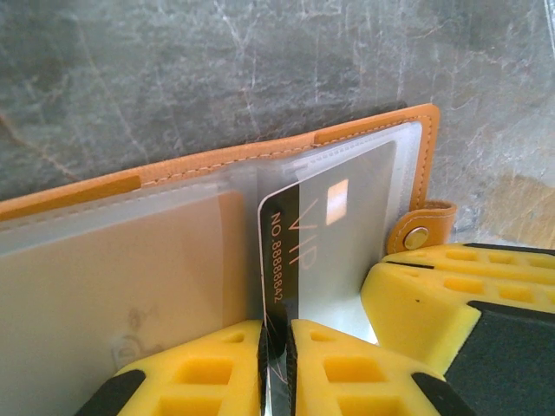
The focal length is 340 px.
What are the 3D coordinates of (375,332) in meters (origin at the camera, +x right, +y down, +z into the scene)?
(0.033, 0.040, 0.109)

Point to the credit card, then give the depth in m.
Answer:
(338, 224), 0.095 m

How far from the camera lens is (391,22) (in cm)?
9.7

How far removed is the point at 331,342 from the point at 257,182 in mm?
40

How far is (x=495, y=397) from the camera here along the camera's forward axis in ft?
0.271

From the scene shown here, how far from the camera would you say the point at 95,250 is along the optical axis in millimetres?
60

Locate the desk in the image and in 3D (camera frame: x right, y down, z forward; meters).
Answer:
(173, 61), at (-0.019, -0.027, 0.063)

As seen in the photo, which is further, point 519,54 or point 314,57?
point 519,54

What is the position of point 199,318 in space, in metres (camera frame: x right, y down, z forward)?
(-0.017, 0.025, 0.078)

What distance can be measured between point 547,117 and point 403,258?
0.179 metres

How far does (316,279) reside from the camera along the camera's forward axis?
9.5 cm

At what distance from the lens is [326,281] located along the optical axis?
9.9cm

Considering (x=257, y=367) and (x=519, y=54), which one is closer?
(x=257, y=367)

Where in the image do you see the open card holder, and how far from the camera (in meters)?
(199, 165), 0.072 meters

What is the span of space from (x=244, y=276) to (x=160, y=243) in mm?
24

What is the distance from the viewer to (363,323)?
0.126 meters

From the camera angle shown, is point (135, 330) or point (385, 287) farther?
point (385, 287)

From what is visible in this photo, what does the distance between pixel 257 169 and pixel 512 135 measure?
0.176 metres

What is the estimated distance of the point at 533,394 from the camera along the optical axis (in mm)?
79

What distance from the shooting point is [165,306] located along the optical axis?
0.071 meters
